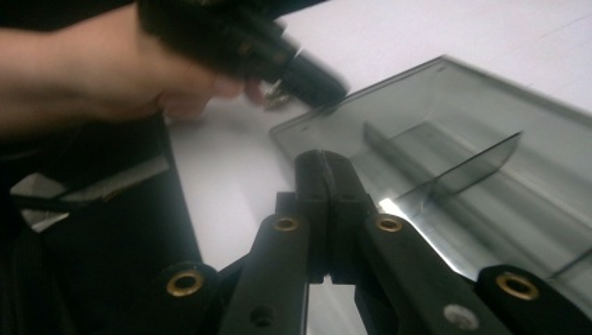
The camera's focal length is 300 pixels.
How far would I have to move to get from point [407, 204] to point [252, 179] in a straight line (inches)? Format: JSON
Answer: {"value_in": 4.0}
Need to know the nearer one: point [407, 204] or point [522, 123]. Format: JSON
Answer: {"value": "point [407, 204]"}
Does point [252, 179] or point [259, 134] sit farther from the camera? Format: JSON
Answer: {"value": "point [259, 134]"}
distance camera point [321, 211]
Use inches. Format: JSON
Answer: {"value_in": 3.1}
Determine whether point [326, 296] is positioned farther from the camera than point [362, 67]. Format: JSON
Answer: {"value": false}
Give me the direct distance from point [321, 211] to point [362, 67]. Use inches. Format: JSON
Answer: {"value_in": 9.6}
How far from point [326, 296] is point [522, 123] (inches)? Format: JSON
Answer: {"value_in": 6.9}
